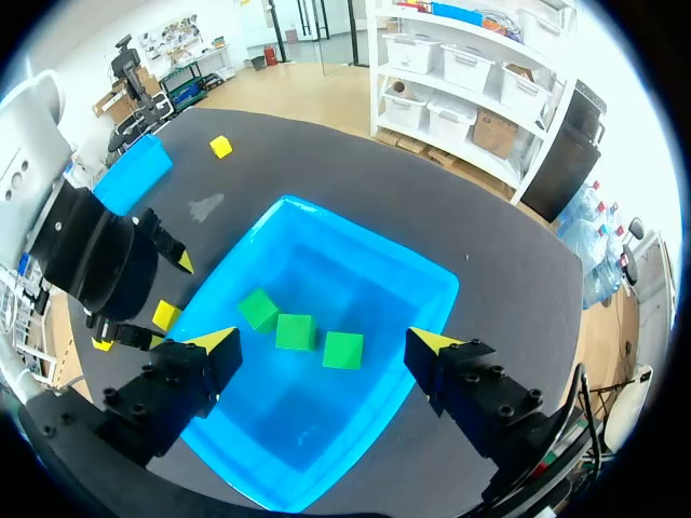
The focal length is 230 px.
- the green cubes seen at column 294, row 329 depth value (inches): 7
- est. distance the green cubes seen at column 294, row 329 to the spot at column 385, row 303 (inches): 4
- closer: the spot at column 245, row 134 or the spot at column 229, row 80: spot at column 245, row 134
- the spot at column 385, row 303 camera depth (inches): 8
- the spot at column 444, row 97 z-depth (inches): 41
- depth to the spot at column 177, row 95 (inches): 92
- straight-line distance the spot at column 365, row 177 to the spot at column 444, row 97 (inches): 52
